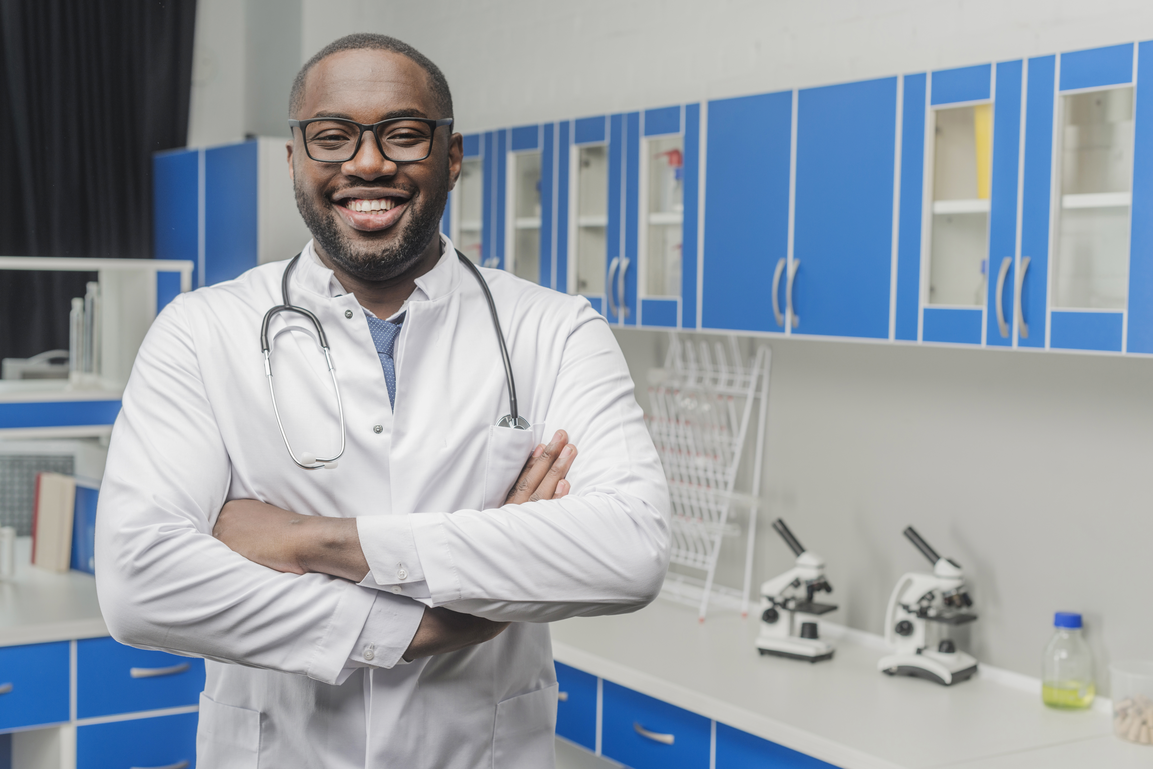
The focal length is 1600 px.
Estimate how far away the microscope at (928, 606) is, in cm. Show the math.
Edge pixels: (909, 526), (883, 672)
Actual span: about 31.3 cm
Apparent span = sqrt((909 - 883)^2 + (672 - 526)^2) = 148 px
Distance = focal length * actual span / apparent span = 1600 * 31.3 / 148 = 338.4 cm
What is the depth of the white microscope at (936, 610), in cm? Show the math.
Edge pixels: (912, 528), (884, 673)
Actual span: about 31.1 cm
Apparent span = sqrt((912 - 884)^2 + (673 - 528)^2) = 148 px
Distance = focal length * actual span / apparent span = 1600 * 31.1 / 148 = 336.2 cm
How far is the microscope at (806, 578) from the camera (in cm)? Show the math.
Edge pixels: (780, 518), (766, 654)
Actual span: about 30.0 cm
Apparent span = sqrt((780 - 766)^2 + (654 - 518)^2) = 137 px
Distance = focal length * actual span / apparent span = 1600 * 30.0 / 137 = 350.4 cm
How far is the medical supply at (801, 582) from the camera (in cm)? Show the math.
Edge pixels: (781, 518), (770, 654)
Actual span: about 29.8 cm
Apparent span = sqrt((781 - 770)^2 + (654 - 518)^2) = 136 px
Distance = focal length * actual span / apparent span = 1600 * 29.8 / 136 = 350.6 cm
